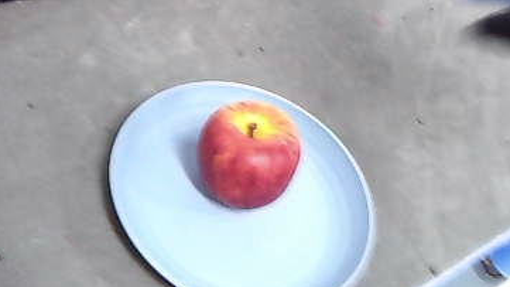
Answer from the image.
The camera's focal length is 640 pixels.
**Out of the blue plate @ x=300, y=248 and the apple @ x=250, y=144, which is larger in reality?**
The blue plate

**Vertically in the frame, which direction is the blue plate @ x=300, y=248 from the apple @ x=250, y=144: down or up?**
Down

